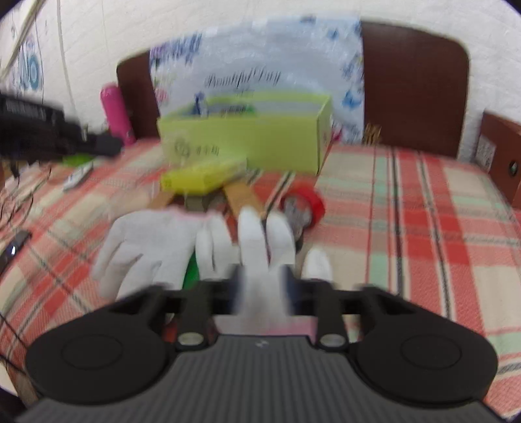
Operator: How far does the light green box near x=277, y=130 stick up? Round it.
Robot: Its top is 4 in up.
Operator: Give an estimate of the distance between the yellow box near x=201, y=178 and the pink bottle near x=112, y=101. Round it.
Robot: Roughly 20 in in a straight line.
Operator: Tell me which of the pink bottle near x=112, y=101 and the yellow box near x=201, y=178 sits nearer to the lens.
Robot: That would be the yellow box.
